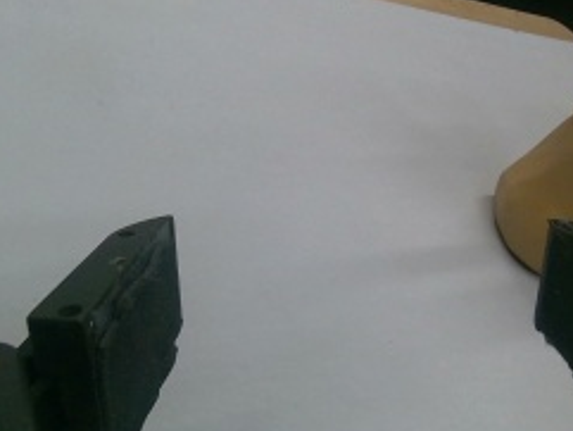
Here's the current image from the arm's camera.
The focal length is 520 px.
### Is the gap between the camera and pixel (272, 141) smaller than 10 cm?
no

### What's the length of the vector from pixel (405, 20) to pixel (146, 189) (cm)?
About 29.7 cm, straight-line.

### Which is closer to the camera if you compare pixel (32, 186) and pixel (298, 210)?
It looks like pixel (32, 186) is nearer.

